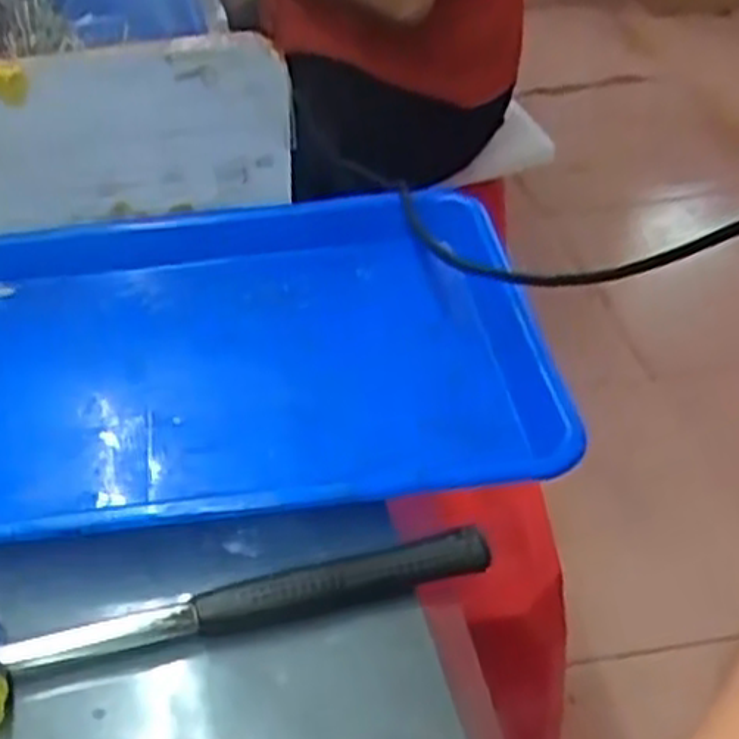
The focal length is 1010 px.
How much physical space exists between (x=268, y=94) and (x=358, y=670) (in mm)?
347

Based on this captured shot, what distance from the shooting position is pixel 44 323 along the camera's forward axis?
59.7 cm

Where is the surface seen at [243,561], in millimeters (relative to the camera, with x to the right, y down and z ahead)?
(-60, 92, 476)

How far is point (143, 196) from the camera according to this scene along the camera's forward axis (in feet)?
2.094

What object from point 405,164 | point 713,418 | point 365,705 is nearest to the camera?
point 365,705

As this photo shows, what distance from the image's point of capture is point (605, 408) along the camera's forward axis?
150.9 cm

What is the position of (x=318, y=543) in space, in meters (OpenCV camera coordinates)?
(-0.024, 0.083, 0.478)

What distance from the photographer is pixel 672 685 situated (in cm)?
119.6

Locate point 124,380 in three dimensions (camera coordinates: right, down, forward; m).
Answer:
(-0.139, 0.006, 0.568)

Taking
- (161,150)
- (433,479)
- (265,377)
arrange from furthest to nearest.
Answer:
(161,150)
(265,377)
(433,479)

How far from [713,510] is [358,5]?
91.3 centimetres

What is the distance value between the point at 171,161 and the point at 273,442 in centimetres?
20.9

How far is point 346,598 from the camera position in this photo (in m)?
0.442

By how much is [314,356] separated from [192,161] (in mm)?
152

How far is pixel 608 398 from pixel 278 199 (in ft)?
3.117

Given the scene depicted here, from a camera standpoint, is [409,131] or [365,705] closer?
[365,705]

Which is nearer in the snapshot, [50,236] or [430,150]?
[50,236]

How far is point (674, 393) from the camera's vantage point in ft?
5.098

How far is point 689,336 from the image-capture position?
1561 millimetres

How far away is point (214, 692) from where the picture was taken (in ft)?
1.353

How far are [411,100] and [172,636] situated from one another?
2.564 ft

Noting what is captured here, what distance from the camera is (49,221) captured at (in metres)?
0.635

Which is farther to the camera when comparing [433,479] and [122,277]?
[122,277]
